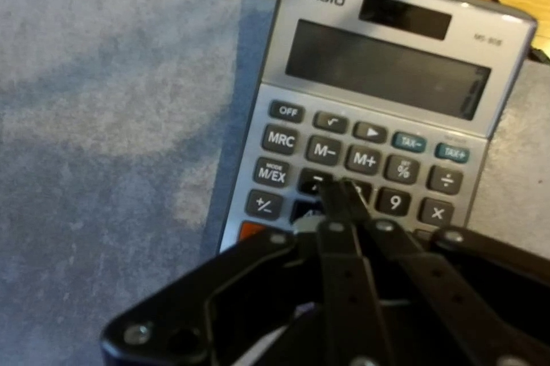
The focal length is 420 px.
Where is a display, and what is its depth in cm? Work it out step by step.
Pixel: (354, 62)
Opposite edges: (292, 46), (480, 94)
Span in the image = sqrt((480 - 292)**2 + (94 - 46)**2) = 194 px
Actual span ~ 8.2 cm
Distance = focal length * actual span / span in the image = 420 * 8.2 / 194 = 17.8 cm
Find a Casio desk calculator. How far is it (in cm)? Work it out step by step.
Pixel: (395, 55)
Opposite edges: (254, 100), (485, 154)
Span in the image = sqrt((485 - 254)**2 + (154 - 100)**2) = 237 px
Actual span ~ 10.1 cm
Distance = focal length * actual span / span in the image = 420 * 10.1 / 237 = 17.9 cm
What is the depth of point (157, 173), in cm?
18.9
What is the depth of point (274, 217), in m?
0.176
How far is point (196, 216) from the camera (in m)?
0.190
